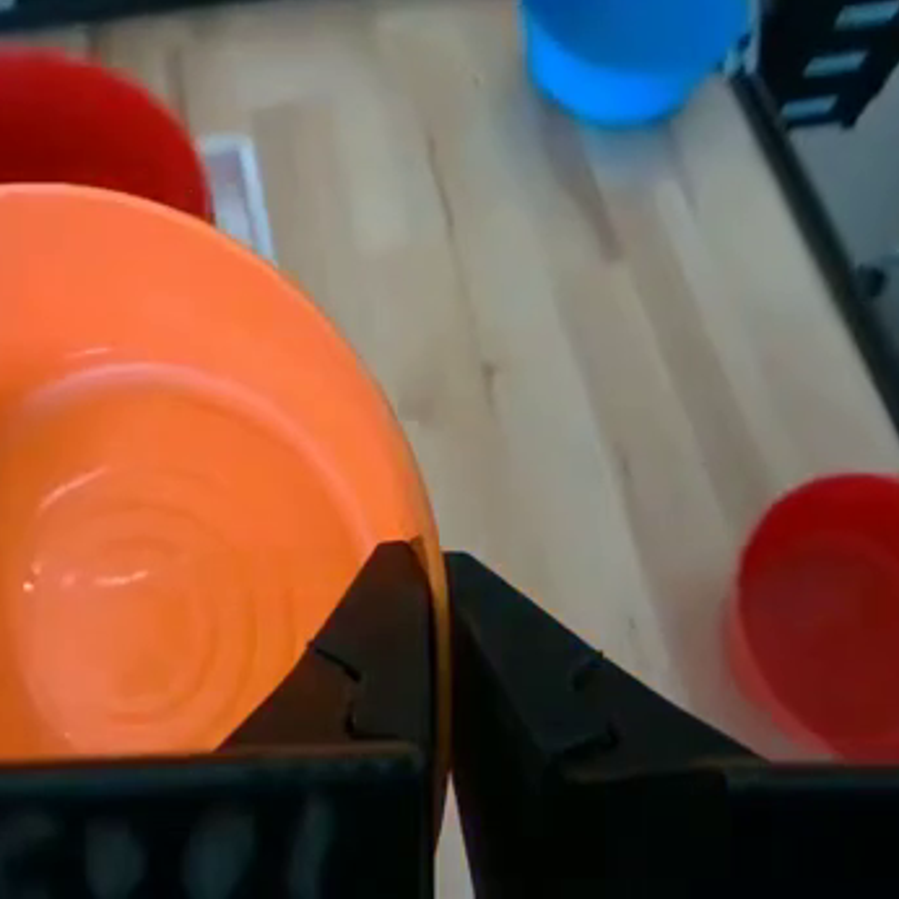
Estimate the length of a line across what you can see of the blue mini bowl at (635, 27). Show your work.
True size ~ 10.7 cm
Edges: (526, 45), (731, 45)
Apparent size = 731 - 526 = 205 px
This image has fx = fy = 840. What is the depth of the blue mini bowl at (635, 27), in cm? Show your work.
Depth = focal length * true size / apparent size = 840 * 10.7 / 205 = 43.8 cm
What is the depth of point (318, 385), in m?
0.118
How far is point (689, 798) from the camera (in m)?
0.042
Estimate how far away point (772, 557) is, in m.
0.363
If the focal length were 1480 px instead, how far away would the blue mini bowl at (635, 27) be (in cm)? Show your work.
Depth = focal length * true size / apparent size = 1480 * 10.7 / 205 = 77.2 cm
